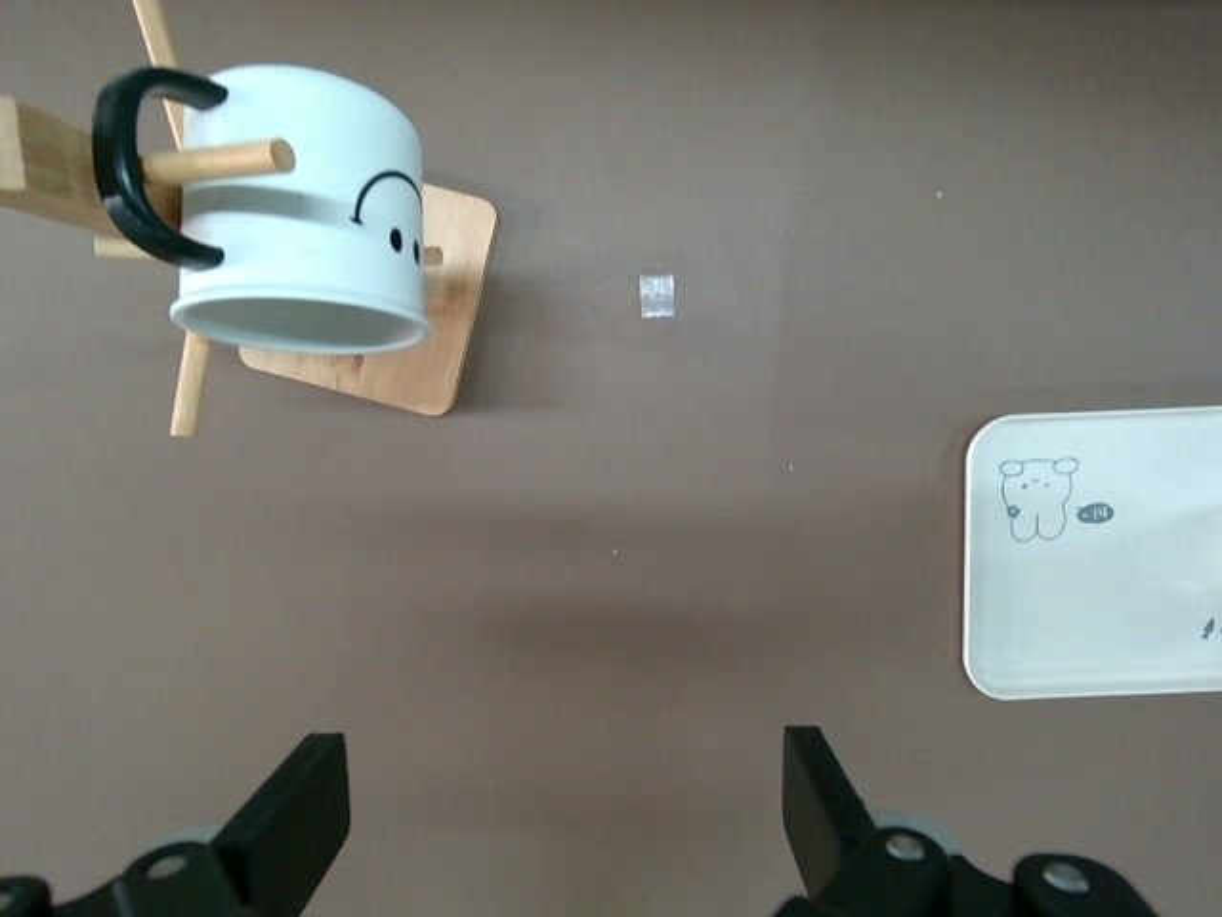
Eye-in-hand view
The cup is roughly 10.6 centimetres across.
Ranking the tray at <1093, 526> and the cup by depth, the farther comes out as the tray.
